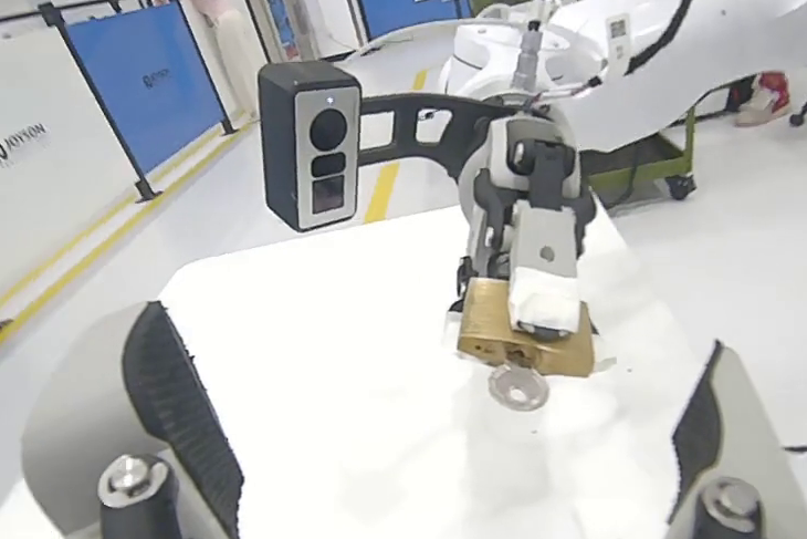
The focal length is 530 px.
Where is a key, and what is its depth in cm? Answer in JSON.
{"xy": [520, 391], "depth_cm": 16.4}
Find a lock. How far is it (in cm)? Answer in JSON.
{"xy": [483, 311], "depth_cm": 17.9}
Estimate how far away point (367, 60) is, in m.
5.337
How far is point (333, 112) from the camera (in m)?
0.215
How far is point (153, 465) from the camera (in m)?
0.081
